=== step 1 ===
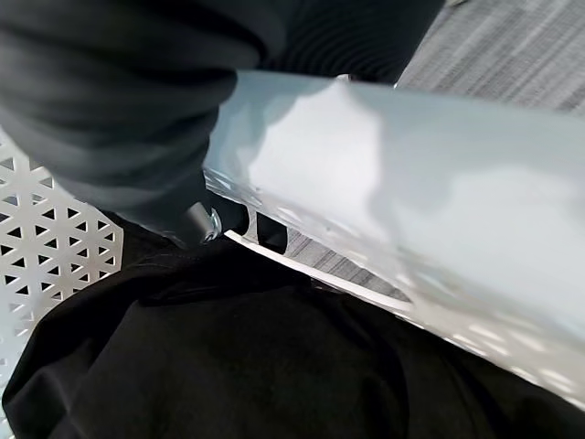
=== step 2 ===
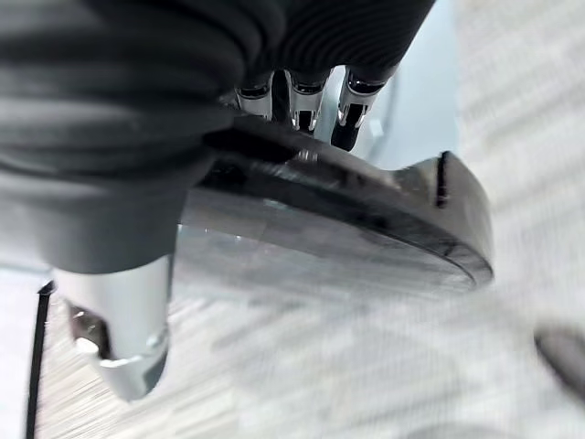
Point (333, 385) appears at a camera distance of 55.2 cm.
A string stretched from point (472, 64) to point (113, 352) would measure 79.3 cm.
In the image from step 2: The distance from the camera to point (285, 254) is 13.3 cm.
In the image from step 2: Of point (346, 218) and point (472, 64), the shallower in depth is point (346, 218).
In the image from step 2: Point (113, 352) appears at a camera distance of 7.8 cm.
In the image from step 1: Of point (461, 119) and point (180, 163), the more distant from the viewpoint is point (180, 163).
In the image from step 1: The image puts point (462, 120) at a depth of 4.1 cm.
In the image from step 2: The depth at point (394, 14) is 6.9 cm.
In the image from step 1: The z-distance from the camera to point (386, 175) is 5.0 cm.
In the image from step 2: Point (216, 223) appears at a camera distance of 9.8 cm.
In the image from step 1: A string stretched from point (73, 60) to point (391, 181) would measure 5.1 cm.
